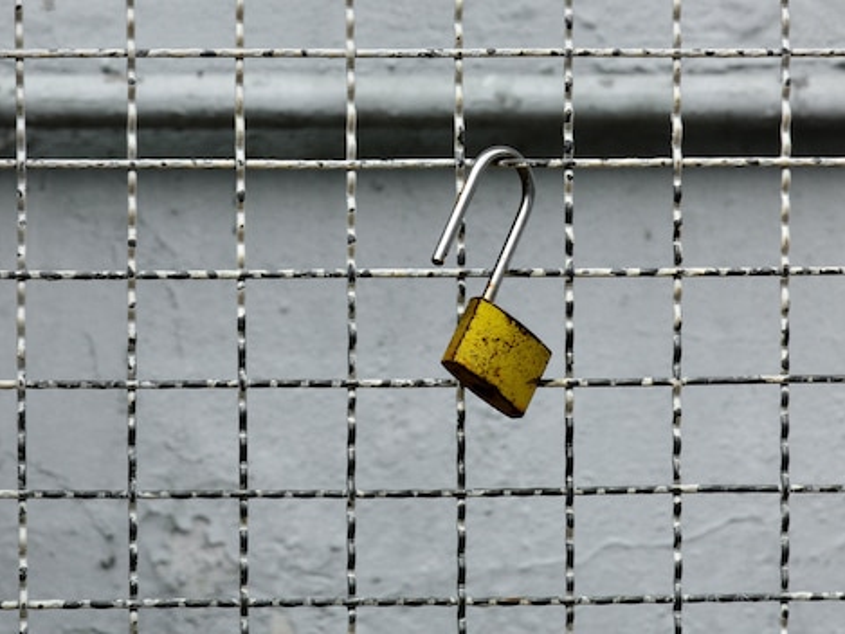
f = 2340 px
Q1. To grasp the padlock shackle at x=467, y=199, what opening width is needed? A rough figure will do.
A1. 2 cm

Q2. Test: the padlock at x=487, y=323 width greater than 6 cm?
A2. No

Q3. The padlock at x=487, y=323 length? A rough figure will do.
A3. 8 cm

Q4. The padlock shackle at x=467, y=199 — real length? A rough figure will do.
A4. 5 cm

